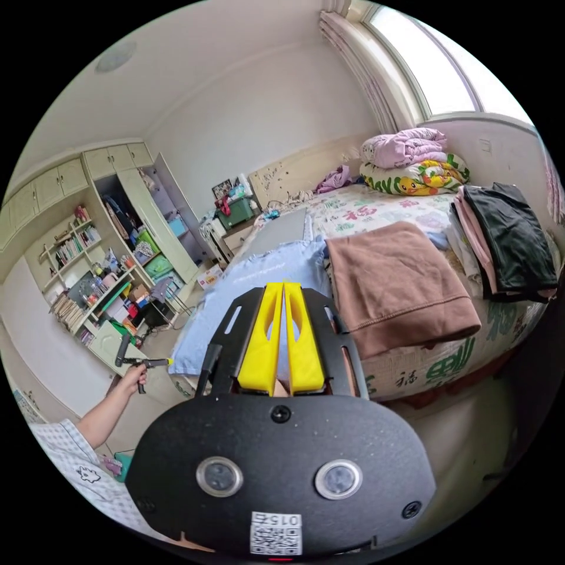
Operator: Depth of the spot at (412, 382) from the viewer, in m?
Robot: approx. 0.422 meters
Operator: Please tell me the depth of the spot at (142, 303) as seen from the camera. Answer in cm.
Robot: approx. 270.7 centimeters
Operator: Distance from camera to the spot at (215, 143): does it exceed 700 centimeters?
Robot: no
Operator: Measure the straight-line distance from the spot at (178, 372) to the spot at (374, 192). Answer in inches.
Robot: approx. 106.5 inches
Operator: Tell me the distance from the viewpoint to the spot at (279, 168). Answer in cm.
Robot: approx. 303.8 centimeters
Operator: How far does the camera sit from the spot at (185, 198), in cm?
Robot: approx. 356.4 centimeters
